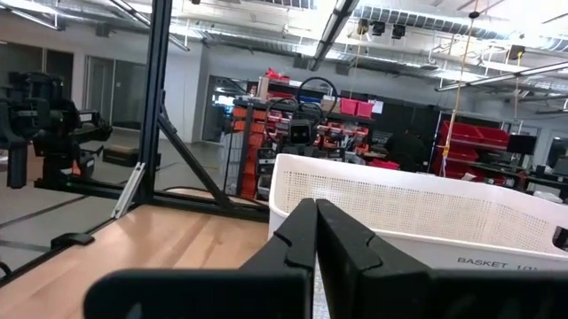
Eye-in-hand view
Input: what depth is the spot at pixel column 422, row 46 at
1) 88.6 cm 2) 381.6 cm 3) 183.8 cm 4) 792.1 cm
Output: 2
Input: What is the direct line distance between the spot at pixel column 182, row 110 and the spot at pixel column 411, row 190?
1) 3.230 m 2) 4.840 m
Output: 2
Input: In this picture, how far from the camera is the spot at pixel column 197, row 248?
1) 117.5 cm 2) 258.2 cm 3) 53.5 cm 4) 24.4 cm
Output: 3
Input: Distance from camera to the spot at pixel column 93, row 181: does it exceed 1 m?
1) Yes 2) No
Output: 2
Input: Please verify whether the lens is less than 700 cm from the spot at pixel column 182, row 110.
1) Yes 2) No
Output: 1
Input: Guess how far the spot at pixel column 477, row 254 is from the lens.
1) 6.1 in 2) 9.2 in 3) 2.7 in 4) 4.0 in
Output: 1
